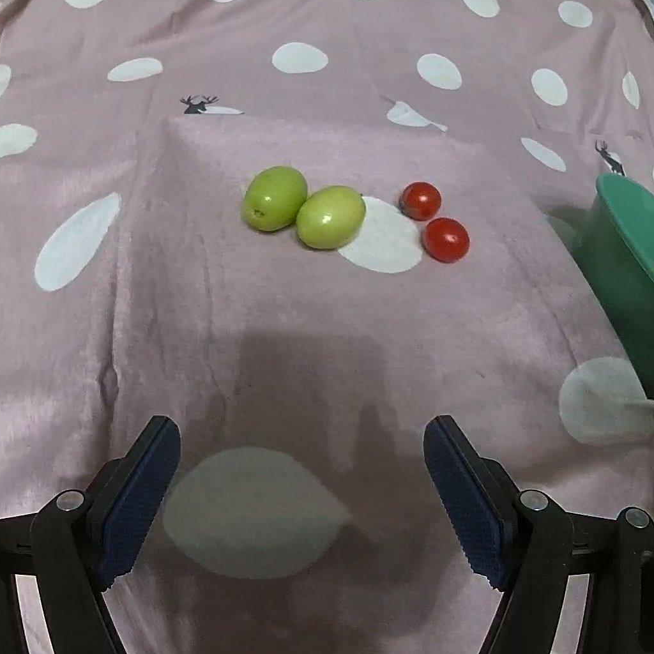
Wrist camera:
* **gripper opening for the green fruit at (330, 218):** 1.6 inches
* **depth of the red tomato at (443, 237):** 9.2 inches
